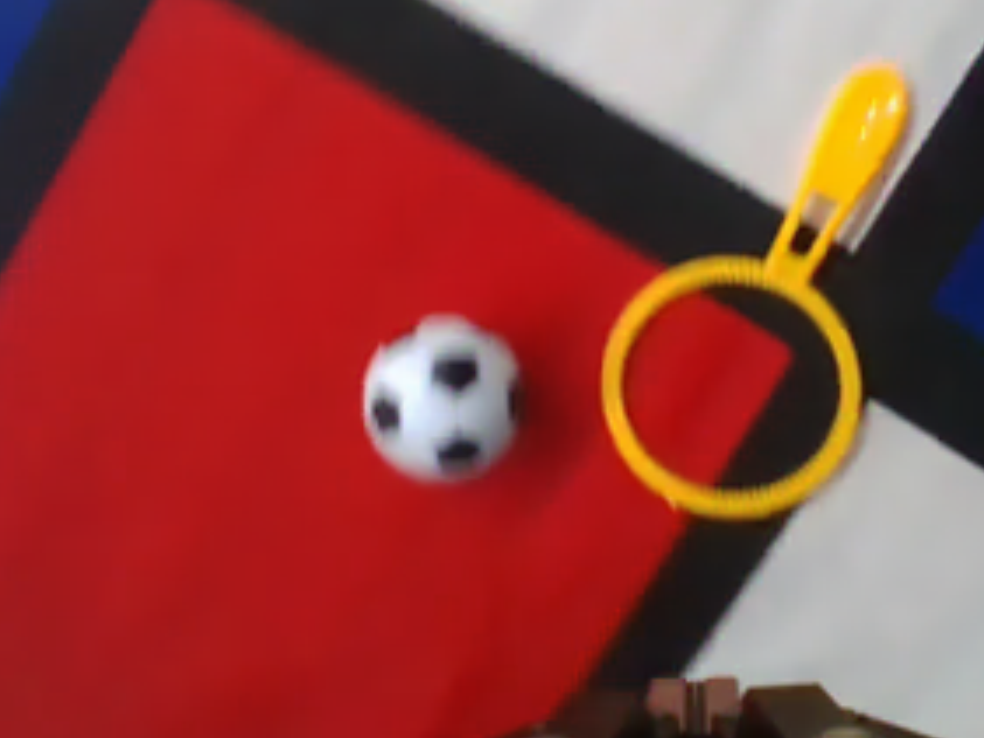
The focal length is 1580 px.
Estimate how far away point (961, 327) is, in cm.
36.1
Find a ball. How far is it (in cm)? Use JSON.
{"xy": [439, 400], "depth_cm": 34.0}
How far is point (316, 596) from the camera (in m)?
0.381
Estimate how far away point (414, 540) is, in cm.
37.7
